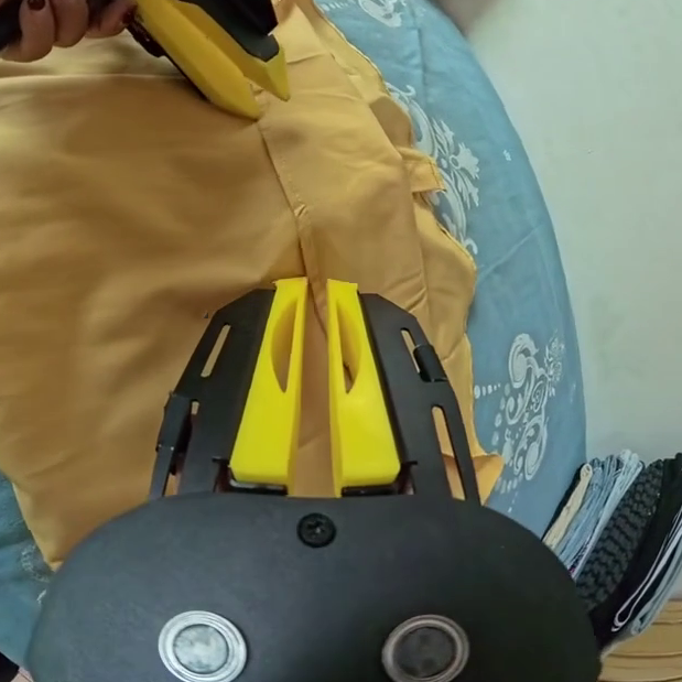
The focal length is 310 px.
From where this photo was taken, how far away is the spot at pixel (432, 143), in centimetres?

approx. 35.4 cm

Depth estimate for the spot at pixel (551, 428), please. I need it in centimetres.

approx. 52.7 cm

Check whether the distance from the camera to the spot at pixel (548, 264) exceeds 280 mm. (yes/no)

yes

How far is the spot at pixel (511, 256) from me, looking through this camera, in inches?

approx. 17.7 in

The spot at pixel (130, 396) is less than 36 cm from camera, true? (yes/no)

yes

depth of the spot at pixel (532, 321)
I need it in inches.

approx. 18.8 in

